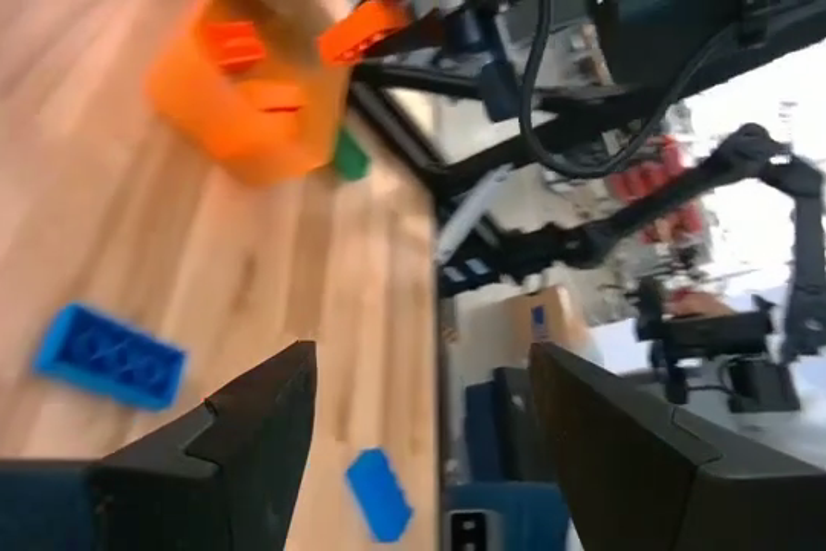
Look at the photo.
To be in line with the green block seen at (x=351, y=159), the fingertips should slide 4.8 cm to the left.
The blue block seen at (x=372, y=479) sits 32.9 cm from the gripper's fingertips.
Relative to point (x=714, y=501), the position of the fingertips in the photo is higher.
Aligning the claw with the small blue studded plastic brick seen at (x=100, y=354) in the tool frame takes 15.0 cm to the left and 6.0 cm down.
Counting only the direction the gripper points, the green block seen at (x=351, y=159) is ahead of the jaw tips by 41.4 cm.
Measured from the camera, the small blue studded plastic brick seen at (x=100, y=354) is 23.9 cm away.
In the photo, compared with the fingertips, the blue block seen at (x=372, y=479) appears lower.
